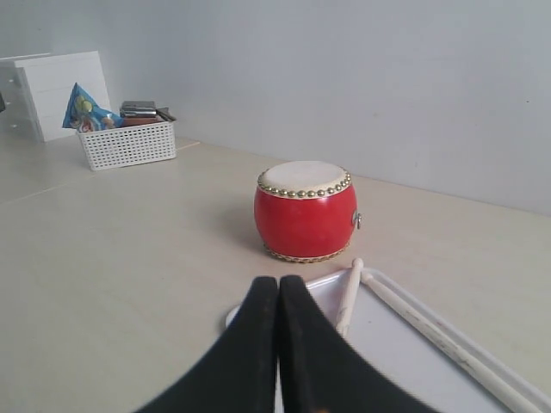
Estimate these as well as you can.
Q: Which way would a fan aimed from the drum at the whitish drumstick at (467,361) push the air, right or left as seen by the camera?
A: Right.
Q: Which word wrongly describes where the drum is relative to the whitish drumstick, left or right?
A: Right.
